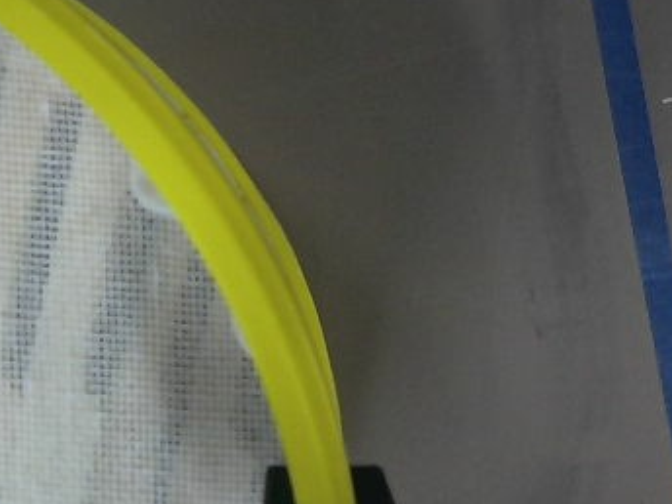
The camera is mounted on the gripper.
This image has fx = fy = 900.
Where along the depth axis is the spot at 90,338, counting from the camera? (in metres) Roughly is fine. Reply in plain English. About 0.16 meters.
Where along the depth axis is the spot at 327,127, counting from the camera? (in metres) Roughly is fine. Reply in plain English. About 0.25 meters.
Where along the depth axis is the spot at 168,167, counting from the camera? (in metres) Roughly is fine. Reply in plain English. About 0.11 meters.
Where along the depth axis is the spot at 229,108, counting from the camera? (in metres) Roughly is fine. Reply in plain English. About 0.24 meters.
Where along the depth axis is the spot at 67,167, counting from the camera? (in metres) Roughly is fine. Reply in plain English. About 0.16 meters.
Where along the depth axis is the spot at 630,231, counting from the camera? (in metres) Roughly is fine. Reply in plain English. About 0.26 meters.
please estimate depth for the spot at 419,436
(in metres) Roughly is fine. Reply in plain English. The camera is 0.26 meters from the spot at 419,436.
